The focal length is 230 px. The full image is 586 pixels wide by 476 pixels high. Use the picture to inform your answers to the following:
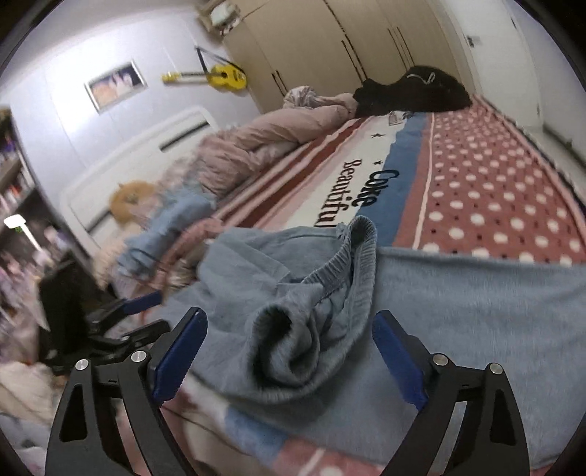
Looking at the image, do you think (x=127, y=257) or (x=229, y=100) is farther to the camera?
(x=229, y=100)

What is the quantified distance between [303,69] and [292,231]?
216.6 centimetres

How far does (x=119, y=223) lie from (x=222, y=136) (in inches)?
37.11

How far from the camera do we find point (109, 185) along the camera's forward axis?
3.741 ft

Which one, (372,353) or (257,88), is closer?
(372,353)

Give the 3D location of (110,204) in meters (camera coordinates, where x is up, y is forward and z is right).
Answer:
(0.293, 1.130, -1.173)

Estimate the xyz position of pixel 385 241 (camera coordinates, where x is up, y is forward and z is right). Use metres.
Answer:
(0.009, 0.258, 0.120)

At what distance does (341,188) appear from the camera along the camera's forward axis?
1.427 feet

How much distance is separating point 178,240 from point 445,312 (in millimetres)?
434

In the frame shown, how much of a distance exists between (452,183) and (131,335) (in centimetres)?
45.7

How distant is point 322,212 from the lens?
1.288 ft

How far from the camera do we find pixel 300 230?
0.930 feet

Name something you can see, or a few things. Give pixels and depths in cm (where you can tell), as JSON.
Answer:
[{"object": "ribbed band", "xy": [360, 256]}, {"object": "pink duvet", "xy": [264, 147], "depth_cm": 90.5}, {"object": "pants", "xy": [457, 300], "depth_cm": 14.9}]

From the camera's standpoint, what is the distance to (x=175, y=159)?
1500 millimetres

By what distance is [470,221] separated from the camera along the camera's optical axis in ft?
0.667

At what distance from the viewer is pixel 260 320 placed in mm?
143

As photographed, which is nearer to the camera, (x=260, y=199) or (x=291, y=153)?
(x=260, y=199)

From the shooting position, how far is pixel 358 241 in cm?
22.2
